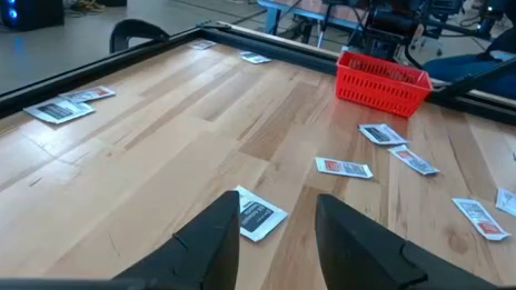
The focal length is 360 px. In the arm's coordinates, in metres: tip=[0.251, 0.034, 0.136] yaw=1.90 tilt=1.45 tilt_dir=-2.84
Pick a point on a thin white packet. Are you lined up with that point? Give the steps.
Thin white packet: pixel (469, 207)
Going straight down, the gripper lands: below the picture
Gap right in the picture ≈ 0.258 m
Gap up in the picture ≈ 0.235 m
Picture right, in the arm's axes = (cos(yaw), sin(yaw)) = (cos(1.90), sin(1.90)) = (-0.323, 0.946)
Picture up, in the arm's axes = (-sin(yaw), cos(yaw)) = (-0.946, -0.323)
Move = gap right * picture right + gap up * picture up = 0.258 * (-0.323, 0.946) + 0.235 * (-0.946, -0.323) = (-0.306, 0.168) m
Target = tip + move = (0.251, 0.034) + (-0.306, 0.168) = (-0.055, 0.202) m
Distance to move = sqrt((-0.306)^2 + 0.168^2) = 0.349 m
Lined up (within 0.02 m)? 0.349 >= 0.02, so no
